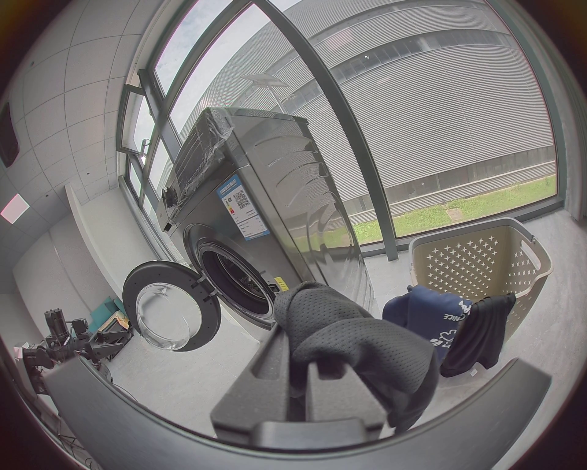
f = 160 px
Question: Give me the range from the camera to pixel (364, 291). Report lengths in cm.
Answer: 57.7 cm

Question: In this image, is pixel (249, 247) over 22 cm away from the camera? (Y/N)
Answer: Y

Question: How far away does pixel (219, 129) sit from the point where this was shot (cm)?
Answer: 20.3 cm

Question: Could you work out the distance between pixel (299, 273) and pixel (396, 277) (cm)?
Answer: 72.0 cm

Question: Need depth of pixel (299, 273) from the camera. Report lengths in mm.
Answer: 285 mm

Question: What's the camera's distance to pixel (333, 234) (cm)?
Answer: 43.3 cm

